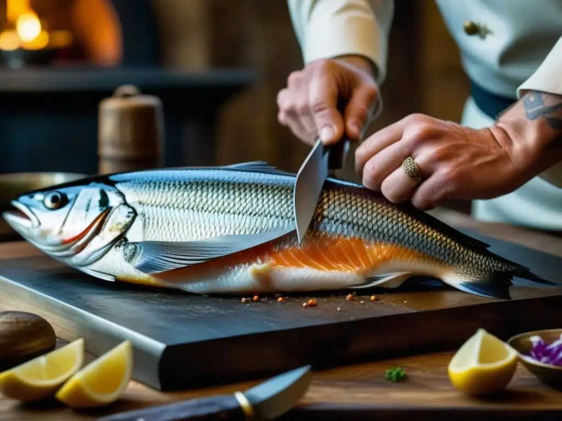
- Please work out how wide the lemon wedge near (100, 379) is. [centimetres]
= 3.8
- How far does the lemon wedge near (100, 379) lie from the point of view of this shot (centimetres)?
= 113.7
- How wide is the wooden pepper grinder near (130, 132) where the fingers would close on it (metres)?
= 0.095
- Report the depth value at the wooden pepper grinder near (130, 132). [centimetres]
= 194.2
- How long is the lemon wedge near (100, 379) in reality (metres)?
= 0.069
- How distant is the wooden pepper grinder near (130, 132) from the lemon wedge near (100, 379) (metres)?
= 0.848
